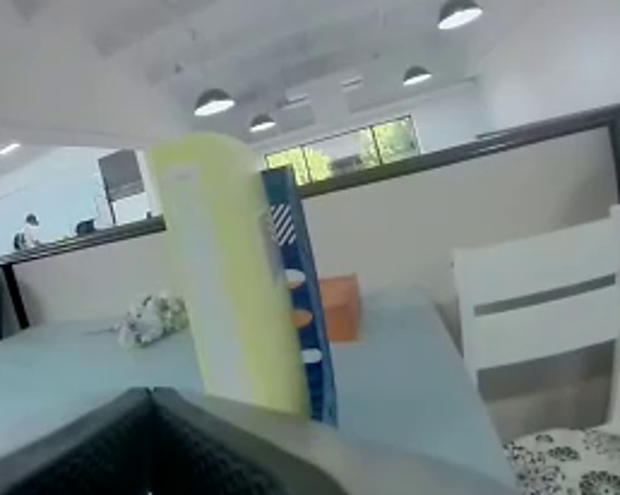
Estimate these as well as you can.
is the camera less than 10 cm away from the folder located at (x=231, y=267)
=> nope
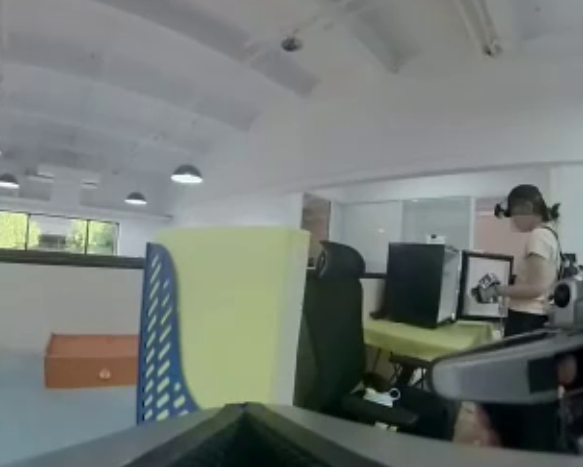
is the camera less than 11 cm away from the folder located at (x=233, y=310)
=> nope
